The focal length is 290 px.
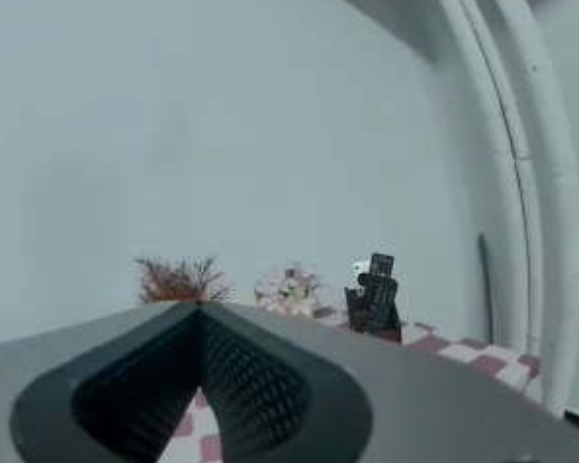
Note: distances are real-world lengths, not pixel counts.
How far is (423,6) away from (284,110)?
0.95 meters

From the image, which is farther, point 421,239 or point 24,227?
point 421,239

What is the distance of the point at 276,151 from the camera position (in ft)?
3.02

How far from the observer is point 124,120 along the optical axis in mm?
711

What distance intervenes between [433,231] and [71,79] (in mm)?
1412

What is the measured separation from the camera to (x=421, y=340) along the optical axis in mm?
704

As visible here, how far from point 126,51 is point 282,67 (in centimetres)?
53.1

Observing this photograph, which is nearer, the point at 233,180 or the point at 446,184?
the point at 233,180

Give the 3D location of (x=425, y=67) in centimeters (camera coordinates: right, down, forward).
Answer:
(65.3, -69.1, 122.1)

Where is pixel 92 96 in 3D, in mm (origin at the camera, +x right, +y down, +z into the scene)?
(-557, -379, 663)

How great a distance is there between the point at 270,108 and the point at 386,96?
0.51 meters

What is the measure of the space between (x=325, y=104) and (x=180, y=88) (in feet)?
1.65

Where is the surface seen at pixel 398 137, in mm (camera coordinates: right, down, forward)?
(431, -342, 1135)

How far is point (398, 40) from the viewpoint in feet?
3.80

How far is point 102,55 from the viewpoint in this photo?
663 mm

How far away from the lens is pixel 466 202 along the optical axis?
1.31 metres

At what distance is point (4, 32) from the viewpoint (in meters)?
0.51

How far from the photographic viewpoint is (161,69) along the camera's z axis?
74.7 centimetres

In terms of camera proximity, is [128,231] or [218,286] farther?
[218,286]

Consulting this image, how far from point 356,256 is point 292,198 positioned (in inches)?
12.20

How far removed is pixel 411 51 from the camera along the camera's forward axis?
1.19 meters
